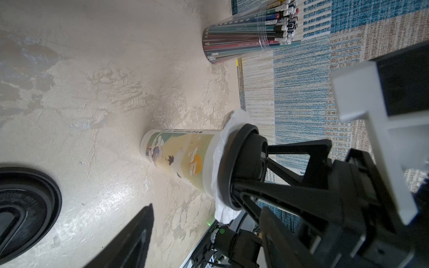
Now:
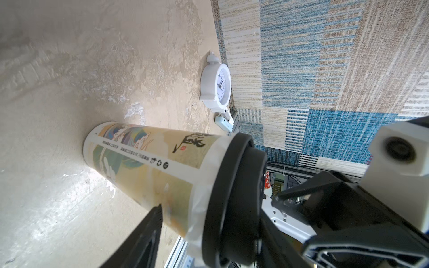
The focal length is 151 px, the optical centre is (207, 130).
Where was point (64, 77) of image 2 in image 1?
[147, 106]
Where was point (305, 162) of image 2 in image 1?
hidden
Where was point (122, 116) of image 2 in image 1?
hidden
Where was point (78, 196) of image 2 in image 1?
[127, 180]
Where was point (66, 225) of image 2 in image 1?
[113, 197]
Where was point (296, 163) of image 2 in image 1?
hidden
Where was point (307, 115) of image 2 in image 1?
hidden
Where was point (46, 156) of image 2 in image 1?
[124, 145]
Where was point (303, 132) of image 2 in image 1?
hidden
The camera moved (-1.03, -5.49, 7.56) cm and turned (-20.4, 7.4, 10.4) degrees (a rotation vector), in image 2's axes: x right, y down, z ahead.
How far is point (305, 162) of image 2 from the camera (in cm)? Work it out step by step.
Match in image 1: hidden, so can't triangulate
Estimated depth ≈ 63.3 cm
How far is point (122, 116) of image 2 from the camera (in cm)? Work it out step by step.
Match in image 1: hidden, so can't triangulate
Estimated depth ≈ 19.9 cm
